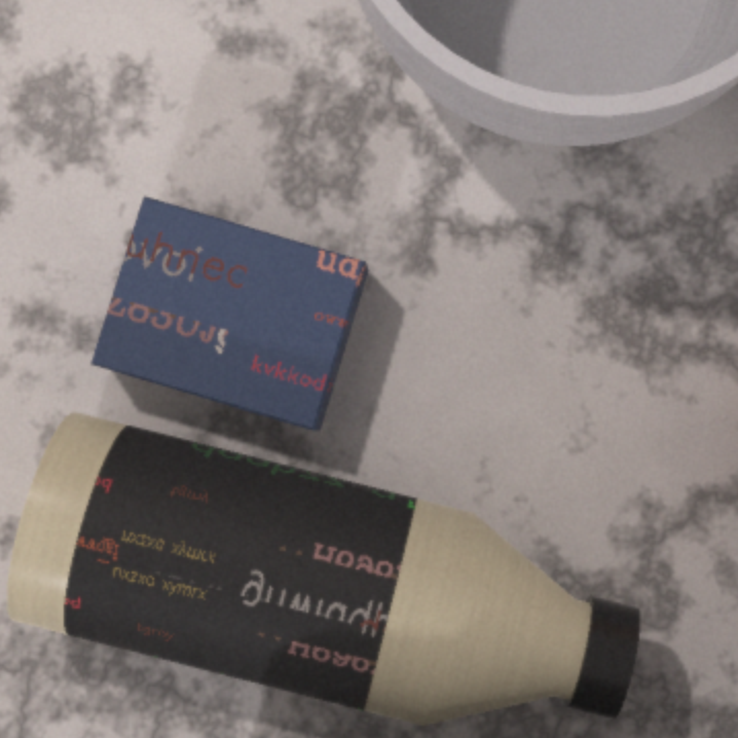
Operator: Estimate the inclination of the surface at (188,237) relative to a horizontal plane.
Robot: 0°
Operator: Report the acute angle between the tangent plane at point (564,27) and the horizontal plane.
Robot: 0°
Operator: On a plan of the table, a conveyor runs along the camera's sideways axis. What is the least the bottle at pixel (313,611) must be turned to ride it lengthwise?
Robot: 14°
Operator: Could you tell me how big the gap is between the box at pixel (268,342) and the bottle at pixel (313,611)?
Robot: 1 cm
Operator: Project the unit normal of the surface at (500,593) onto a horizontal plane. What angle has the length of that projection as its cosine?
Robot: 51°
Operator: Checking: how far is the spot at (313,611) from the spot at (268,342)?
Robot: 8 cm
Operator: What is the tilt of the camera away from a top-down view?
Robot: 3°
